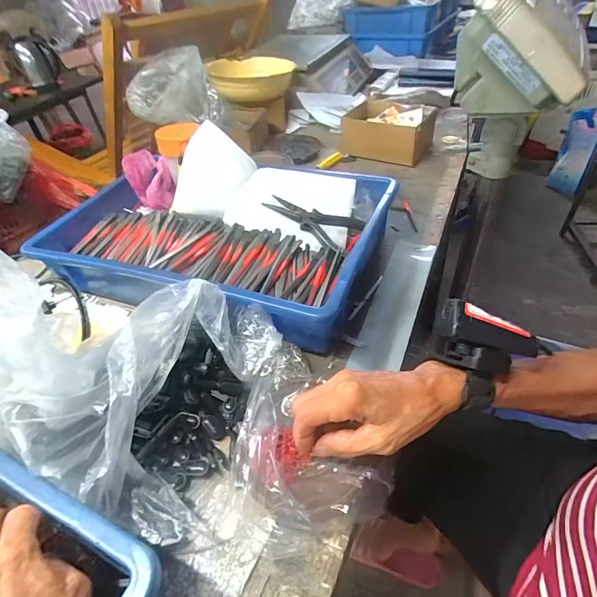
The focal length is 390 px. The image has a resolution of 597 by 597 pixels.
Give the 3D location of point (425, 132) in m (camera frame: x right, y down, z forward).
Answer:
(0.216, -0.283, 0.668)

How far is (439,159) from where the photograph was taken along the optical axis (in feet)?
2.35

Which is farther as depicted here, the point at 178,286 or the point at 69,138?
the point at 69,138

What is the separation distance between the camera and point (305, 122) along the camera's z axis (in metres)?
0.87

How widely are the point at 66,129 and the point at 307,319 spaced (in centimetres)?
244.7

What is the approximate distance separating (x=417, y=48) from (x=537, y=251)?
925 mm

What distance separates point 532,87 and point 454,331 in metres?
0.34

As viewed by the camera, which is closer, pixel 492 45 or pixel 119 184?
pixel 492 45

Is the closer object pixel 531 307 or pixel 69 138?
pixel 531 307

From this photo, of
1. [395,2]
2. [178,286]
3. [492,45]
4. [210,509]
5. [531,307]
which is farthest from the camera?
[531,307]

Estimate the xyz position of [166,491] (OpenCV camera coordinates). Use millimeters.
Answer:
(-106, 155, 315)

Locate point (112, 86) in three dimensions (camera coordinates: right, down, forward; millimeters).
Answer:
(-392, -447, 825)

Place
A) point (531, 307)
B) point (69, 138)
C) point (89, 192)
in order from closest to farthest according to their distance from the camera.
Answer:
point (89, 192) → point (531, 307) → point (69, 138)

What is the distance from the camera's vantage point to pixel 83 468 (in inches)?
11.20

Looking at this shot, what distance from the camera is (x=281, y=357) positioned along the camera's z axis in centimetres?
39.6

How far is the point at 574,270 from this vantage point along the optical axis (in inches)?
52.21

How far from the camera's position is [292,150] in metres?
0.78

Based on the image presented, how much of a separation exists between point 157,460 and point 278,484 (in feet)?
0.38

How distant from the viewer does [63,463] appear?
0.914ft

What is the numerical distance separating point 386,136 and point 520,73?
25.9 centimetres

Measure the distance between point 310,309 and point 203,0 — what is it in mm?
1333

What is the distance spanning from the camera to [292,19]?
1.19 meters

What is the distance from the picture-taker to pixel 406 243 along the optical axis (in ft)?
1.78
